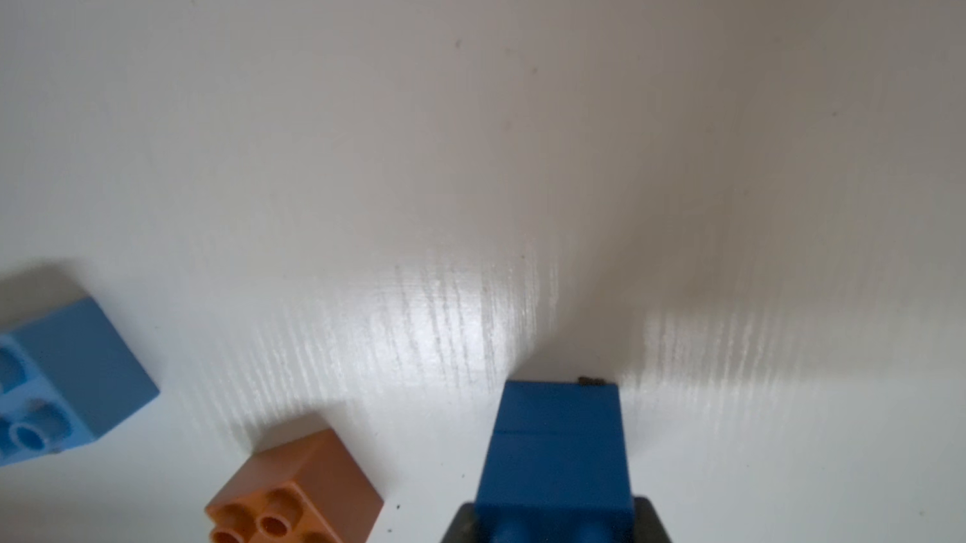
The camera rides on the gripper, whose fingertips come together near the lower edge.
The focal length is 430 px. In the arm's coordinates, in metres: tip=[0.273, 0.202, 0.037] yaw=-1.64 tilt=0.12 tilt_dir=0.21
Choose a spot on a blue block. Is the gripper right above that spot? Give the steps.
Blue block: at (553, 502)
Going straight down, the gripper lands at: (546, 532)
Offset right in the picture ~ 0.002 m
Offset up in the picture ~ 0.016 m
Picture right, in the arm's axes = (cos(yaw), sin(yaw)) = (cos(-1.64), sin(-1.64)) = (-0.069, -0.998)
Picture up, in the arm's axes = (-sin(yaw), cos(yaw)) = (0.998, -0.069)
Move = offset right * picture right + offset up * picture up = 0.002 * (-0.069, -0.998) + 0.016 * (0.998, -0.069) = (0.016, -0.003) m
Target = tip + move = (0.273, 0.202) + (0.016, -0.003) = (0.289, 0.199) m
Distance to move = sqrt(0.016**2 + (-0.003)**2) = 0.016 m
Lined up (within 0.02 m)? 0.016 < 0.02, so yes
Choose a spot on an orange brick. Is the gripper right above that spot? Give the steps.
Orange brick: at (296, 507)
Going straight down, the gripper lands at: (546, 532)
Offset right in the picture ~ -0.068 m
Offset up in the picture ~ -0.013 m, ignoring height (the point only appears above the landing spot because of the viewpoint)
Picture right, in the arm's axes = (cos(yaw), sin(yaw)) = (cos(-1.64), sin(-1.64)) = (-0.069, -0.998)
Picture up, in the arm's axes = (-sin(yaw), cos(yaw)) = (0.998, -0.069)
Move = offset right * picture right + offset up * picture up = -0.068 * (-0.069, -0.998) + (-0.013) * (0.998, -0.069) = (-0.008, 0.069) m
Target = tip + move = (0.273, 0.202) + (-0.008, 0.069) = (0.265, 0.271) m
Distance to move = sqrt((-0.008)**2 + 0.069**2) = 0.069 m
Lined up (within 0.02 m)? 0.069 >= 0.02, so no
